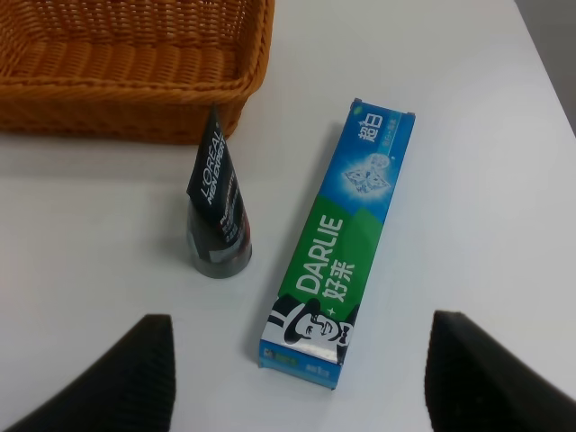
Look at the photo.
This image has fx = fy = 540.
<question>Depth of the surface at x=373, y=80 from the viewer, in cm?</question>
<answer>55.6 cm</answer>
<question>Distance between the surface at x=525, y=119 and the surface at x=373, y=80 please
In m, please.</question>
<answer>0.150 m</answer>
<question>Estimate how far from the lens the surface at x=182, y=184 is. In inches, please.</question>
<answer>18.7 in</answer>
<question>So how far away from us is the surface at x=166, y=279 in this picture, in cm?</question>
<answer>42.1 cm</answer>
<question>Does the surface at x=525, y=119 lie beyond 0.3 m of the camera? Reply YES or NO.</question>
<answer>YES</answer>
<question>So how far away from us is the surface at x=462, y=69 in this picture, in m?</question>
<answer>0.565 m</answer>
